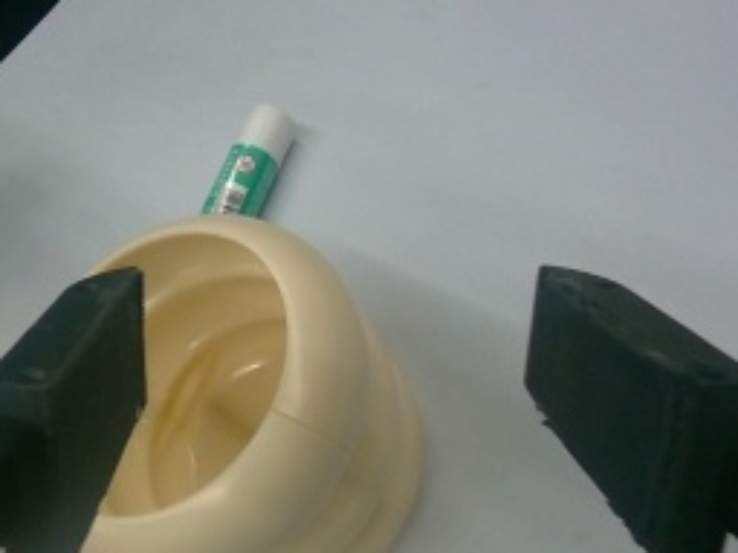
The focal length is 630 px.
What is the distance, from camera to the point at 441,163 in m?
0.290

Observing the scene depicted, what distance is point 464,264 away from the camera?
0.850ft

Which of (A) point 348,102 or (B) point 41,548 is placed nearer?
(B) point 41,548

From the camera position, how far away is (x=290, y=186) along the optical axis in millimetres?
309

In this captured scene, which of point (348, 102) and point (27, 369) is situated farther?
point (348, 102)

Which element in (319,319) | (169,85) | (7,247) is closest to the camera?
(319,319)

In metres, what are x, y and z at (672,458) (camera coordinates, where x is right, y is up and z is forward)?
(0.033, -0.020, 0.075)

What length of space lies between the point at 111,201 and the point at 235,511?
0.872 ft

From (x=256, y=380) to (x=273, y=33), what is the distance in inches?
9.67

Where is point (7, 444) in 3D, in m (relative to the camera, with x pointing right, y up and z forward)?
(-0.039, -0.018, 0.063)

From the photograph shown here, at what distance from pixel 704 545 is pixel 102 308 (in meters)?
0.078

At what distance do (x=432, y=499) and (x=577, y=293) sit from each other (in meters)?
0.142

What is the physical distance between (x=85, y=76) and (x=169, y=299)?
31.4 centimetres

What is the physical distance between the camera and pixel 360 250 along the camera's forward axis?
0.913ft

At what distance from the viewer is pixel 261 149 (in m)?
0.296

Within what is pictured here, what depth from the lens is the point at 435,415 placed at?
0.231 meters

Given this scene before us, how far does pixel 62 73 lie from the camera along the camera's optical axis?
44.1cm

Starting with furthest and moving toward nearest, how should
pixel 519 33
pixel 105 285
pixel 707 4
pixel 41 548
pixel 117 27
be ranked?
pixel 117 27, pixel 519 33, pixel 707 4, pixel 105 285, pixel 41 548

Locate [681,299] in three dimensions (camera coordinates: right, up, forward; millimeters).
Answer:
(104, -8, 227)

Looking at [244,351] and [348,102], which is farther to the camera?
[348,102]

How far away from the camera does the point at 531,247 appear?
25.5 centimetres

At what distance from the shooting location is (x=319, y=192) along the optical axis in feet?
0.991

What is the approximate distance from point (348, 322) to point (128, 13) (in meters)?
0.404
